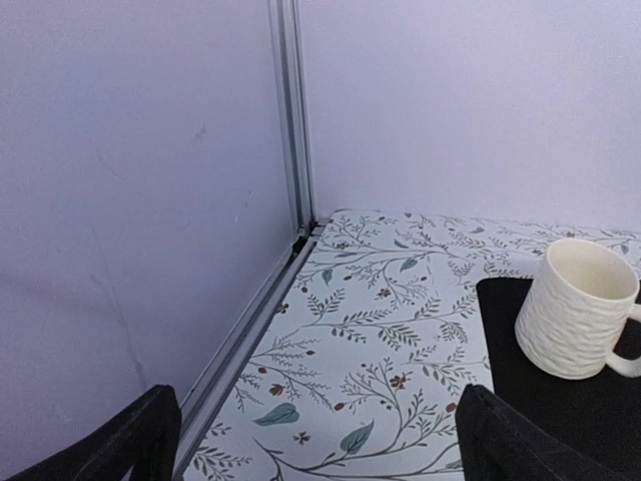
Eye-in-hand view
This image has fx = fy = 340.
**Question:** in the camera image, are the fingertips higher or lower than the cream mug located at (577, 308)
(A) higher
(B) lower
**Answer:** B

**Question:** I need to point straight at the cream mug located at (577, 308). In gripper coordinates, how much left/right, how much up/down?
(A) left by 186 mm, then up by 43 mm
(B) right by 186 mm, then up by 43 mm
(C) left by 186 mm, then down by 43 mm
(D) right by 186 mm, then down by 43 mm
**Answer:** D

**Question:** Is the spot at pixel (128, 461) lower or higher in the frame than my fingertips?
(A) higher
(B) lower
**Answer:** B

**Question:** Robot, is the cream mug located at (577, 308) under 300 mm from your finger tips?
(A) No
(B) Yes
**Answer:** B

